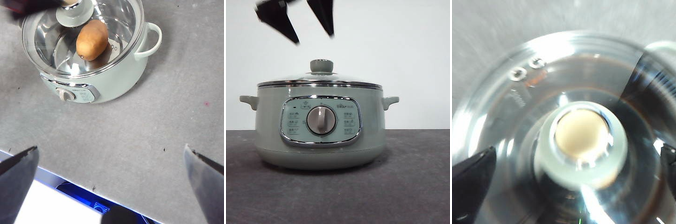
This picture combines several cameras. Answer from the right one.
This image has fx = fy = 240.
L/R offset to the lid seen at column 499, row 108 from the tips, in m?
Something like 0.083 m left.
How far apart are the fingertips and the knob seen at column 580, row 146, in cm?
Around 4.1 cm to the knob seen at column 580, row 146.
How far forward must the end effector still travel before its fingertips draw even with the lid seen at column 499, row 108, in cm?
About 12.3 cm along the axis.
